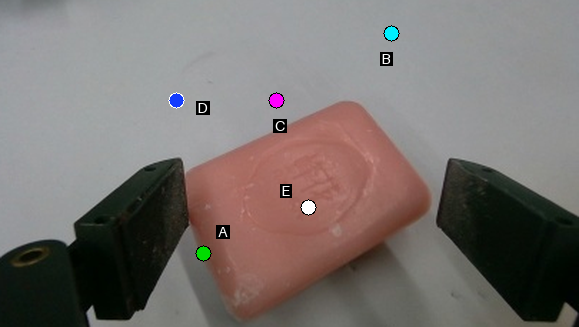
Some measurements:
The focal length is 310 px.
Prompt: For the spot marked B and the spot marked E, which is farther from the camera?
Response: the spot marked B

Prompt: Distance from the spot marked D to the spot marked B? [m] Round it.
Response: 0.13 m

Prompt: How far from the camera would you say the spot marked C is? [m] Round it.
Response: 0.16 m

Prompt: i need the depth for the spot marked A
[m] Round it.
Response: 0.09 m

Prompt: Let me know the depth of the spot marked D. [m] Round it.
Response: 0.16 m

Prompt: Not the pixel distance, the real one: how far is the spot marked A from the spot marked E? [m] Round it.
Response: 0.03 m

